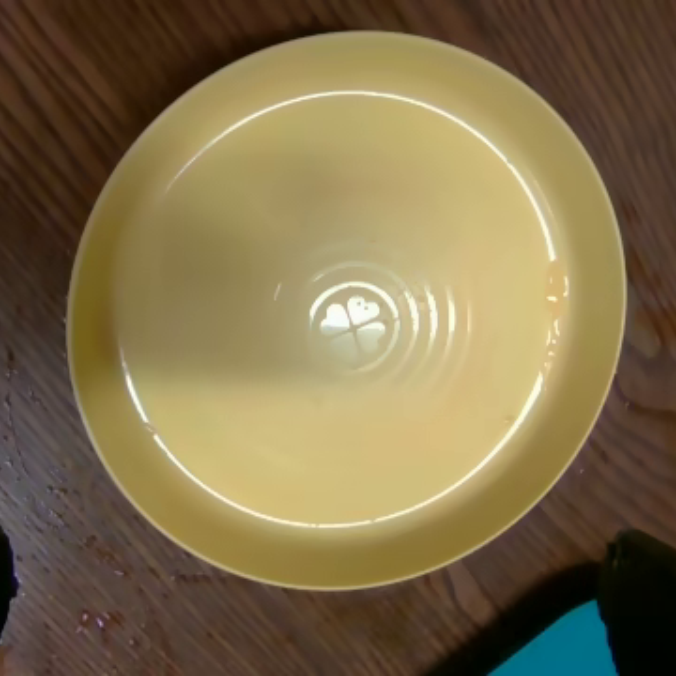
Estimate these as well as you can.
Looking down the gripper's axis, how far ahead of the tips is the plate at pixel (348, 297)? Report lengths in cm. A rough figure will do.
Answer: 13 centimetres
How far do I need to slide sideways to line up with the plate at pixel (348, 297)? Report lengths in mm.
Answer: Right by 15 millimetres
